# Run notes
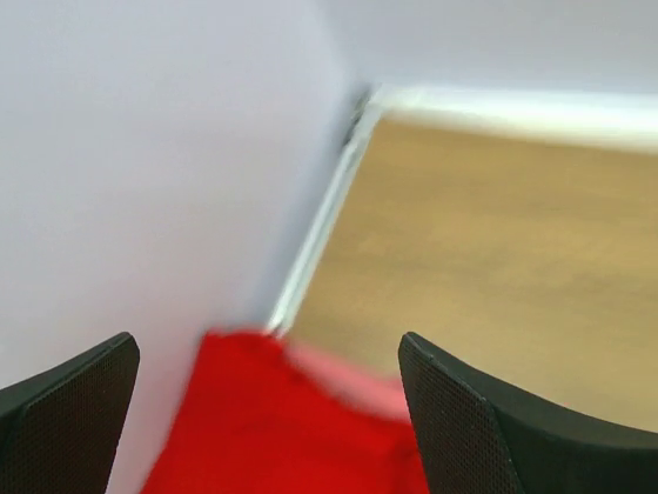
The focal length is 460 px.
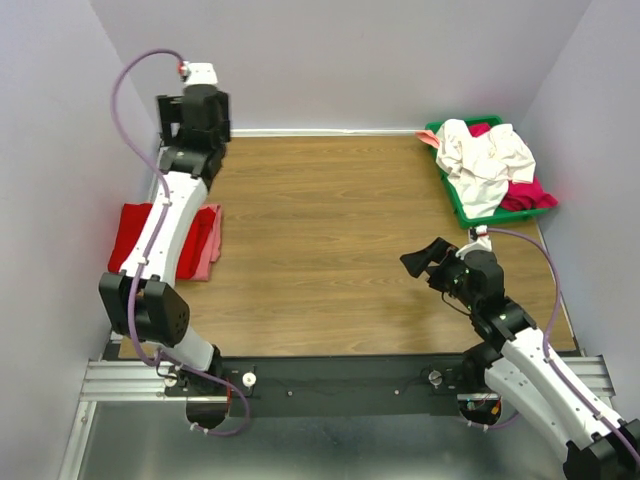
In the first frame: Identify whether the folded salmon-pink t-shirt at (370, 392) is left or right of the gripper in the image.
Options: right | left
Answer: right
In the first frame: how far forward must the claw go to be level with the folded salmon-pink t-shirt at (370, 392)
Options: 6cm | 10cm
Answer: 10cm
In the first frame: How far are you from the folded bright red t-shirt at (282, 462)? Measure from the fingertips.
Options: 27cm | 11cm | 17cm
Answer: 27cm
